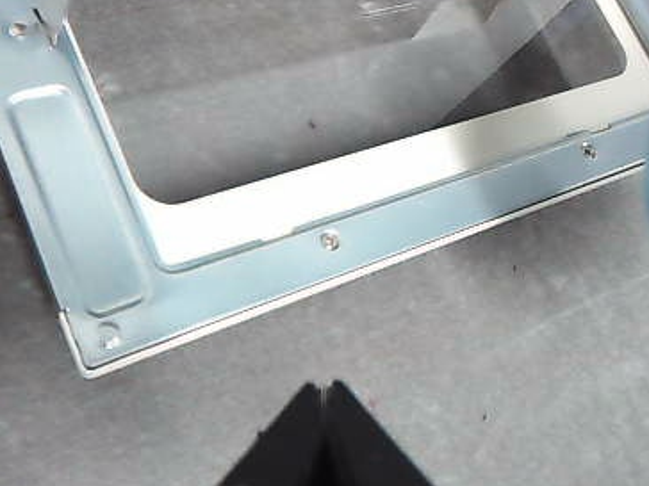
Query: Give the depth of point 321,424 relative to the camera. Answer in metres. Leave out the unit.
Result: 0.106
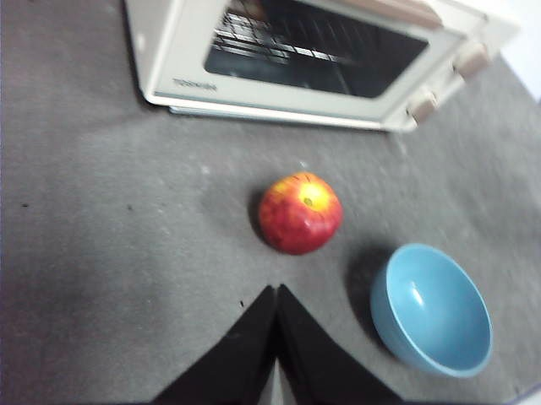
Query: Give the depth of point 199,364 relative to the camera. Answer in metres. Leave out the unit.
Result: 0.079
